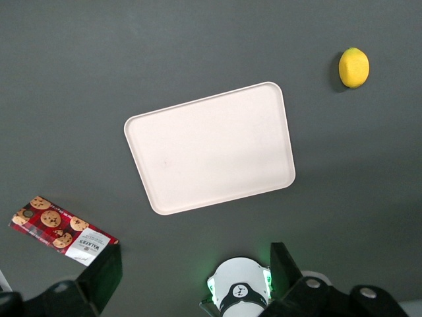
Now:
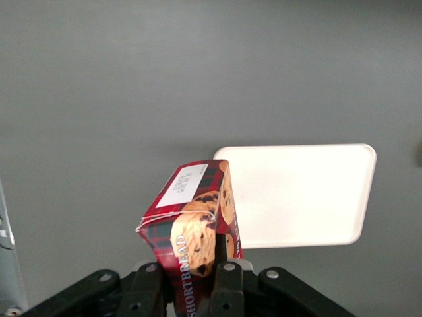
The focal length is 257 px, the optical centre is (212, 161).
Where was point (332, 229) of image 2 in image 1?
[265, 176]
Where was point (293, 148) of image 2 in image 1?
[196, 103]
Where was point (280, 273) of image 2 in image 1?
on the gripper
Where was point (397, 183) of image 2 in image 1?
[317, 114]
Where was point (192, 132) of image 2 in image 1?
[100, 111]
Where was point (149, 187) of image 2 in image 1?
[80, 170]
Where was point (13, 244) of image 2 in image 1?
out of view
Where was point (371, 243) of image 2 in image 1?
[312, 182]
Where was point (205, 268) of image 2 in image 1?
moved
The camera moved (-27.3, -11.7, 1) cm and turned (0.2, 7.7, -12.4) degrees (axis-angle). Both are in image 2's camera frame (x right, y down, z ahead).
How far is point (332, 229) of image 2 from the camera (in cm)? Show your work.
In image 1: (265, 176)
Lens distortion: small
Corrected for the turn = (265, 176) rotated by (-0.2, -7.7, 12.4) degrees = (226, 184)
Disparity in x = 226 - 332 = -106 px
Pixels from centre = 226 - 212 = 14 px
Depth = (focal length · move right - pixels from centre · move ahead) / disparity = (257 · (-27.3) - 14 · 1) / (-106) = (-7016.1 - 14) / (-106) = -7030.1 / (-106) = 66.3 cm
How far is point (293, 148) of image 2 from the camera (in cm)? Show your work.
In image 1: (196, 103)
Lens distortion: small
Corrected for the turn = (196, 103) rotated by (-0.2, -7.7, 12.4) degrees = (174, 97)
Disparity in x = 174 - 293 = -119 px
Pixels from centre = 174 - 212 = -38 px
Depth = (focal length · move right - pixels from centre · move ahead) / disparity = (257 · (-27.3) - (-38) · 1) / (-119) = (-7016.1 - (-38)) / (-119) = -6978.1 / (-119) = 58.6 cm
